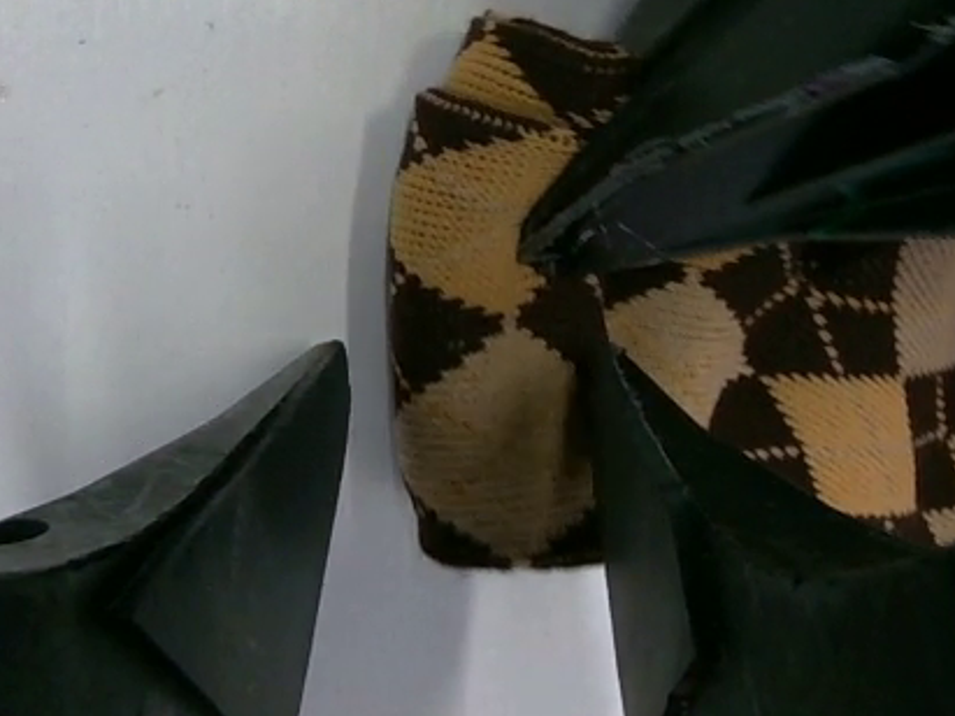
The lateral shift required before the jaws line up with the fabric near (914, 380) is 4 inches to the right.
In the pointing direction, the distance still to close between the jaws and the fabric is 1 inch.
